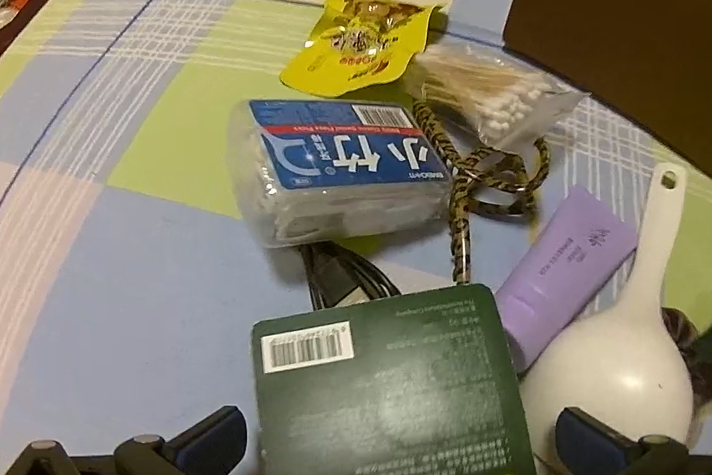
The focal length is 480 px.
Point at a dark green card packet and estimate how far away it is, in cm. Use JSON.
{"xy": [392, 407], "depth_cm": 15.8}
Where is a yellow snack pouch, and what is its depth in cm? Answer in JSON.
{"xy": [362, 42], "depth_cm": 24.7}
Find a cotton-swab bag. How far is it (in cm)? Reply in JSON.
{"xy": [493, 94], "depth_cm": 21.6}
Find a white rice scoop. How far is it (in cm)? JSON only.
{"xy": [621, 362], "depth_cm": 16.2}
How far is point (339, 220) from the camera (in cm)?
17.8
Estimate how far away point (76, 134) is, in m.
0.21
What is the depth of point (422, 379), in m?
0.16
